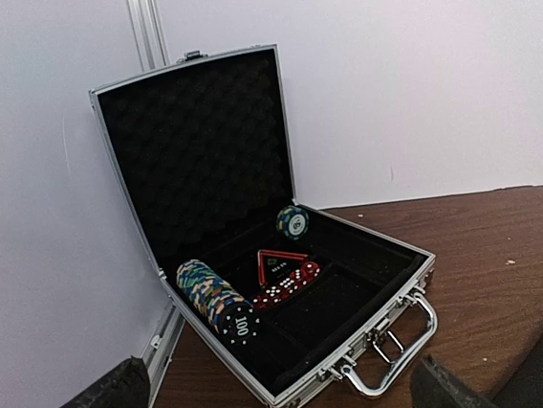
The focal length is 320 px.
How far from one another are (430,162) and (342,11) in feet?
0.818

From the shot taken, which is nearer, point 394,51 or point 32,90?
point 32,90

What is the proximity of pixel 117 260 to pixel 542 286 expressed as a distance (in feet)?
1.467

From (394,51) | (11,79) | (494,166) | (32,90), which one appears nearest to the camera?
(11,79)

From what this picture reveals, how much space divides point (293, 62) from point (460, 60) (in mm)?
238

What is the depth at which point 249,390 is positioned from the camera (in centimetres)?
20.3

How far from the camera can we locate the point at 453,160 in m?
0.430

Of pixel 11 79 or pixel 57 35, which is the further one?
pixel 57 35

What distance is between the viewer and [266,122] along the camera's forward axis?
359 mm

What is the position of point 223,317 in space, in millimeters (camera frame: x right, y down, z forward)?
(-41, 94, 255)

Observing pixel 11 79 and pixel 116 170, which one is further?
pixel 116 170

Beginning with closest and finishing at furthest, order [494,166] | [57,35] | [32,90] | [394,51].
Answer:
1. [32,90]
2. [57,35]
3. [394,51]
4. [494,166]

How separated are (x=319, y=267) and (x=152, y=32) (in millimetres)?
384

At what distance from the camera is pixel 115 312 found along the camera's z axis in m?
0.295

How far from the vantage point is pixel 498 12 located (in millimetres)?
327

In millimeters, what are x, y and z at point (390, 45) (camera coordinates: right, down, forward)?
(159, -214, 378)

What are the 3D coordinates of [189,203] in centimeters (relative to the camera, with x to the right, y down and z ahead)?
(-8.7, -0.1, 33.4)

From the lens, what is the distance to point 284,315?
0.281m

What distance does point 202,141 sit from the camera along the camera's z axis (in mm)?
320

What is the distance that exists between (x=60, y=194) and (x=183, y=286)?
148mm

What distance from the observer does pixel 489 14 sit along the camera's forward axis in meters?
0.331

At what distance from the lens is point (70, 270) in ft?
0.806

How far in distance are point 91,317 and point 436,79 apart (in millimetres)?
505
